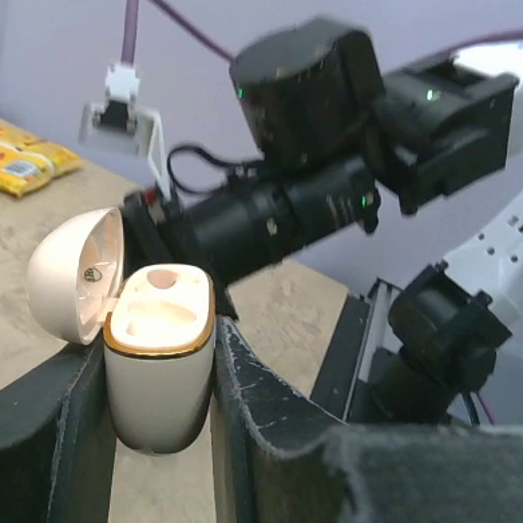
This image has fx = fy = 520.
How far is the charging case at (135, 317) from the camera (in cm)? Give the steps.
Real size: about 5.0 cm
Opposite edges: (67, 221), (205, 415)
Size in the image = sqrt((205 - 67)^2 + (415 - 221)^2) = 238 px
Depth = focal length * real size / size in the image = 520 * 5.0 / 238 = 10.9 cm
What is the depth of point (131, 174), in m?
0.861
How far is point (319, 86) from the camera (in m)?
0.252
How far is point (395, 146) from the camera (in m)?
0.291
